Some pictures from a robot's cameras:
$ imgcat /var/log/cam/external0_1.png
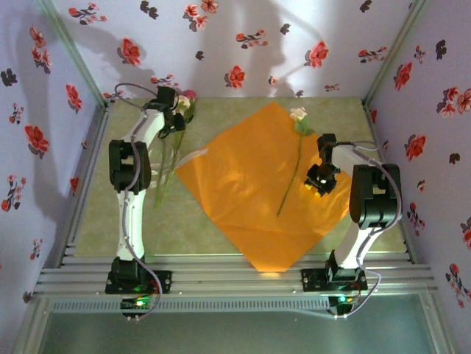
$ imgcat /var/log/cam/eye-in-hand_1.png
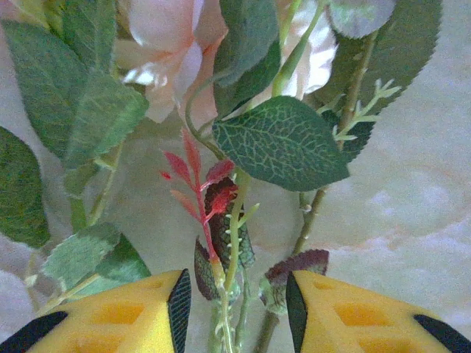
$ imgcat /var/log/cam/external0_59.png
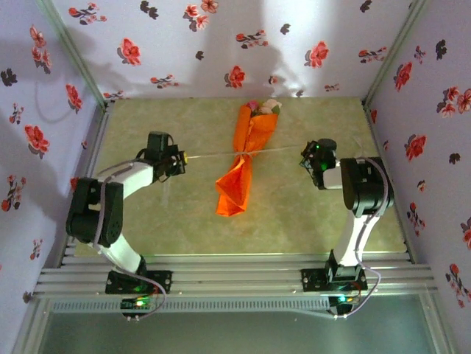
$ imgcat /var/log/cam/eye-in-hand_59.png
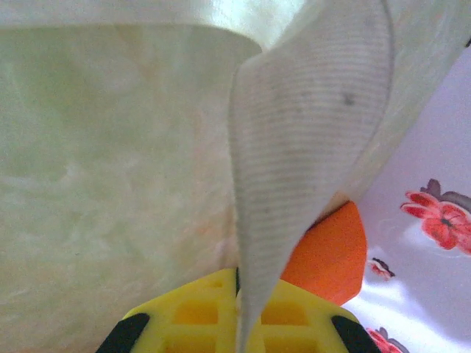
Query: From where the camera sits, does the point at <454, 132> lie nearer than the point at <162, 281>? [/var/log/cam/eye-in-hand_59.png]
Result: No.
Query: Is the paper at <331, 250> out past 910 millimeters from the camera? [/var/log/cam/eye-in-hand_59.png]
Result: No.
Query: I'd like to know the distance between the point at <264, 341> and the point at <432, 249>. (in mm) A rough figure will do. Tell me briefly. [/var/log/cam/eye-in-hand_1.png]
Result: My estimate is 89 millimeters.
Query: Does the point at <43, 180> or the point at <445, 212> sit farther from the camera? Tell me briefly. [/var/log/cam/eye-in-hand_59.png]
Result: The point at <445, 212> is further away.
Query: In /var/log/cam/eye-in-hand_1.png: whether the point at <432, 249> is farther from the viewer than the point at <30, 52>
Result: Yes.
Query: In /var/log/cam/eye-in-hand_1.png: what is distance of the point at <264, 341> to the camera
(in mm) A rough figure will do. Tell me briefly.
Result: Maybe 125 millimeters.
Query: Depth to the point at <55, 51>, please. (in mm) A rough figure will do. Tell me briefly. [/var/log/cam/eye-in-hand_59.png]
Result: Roughly 80 millimeters from the viewpoint.
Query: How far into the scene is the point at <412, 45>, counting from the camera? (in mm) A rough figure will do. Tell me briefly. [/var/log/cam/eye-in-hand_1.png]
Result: Estimated at 122 millimeters.
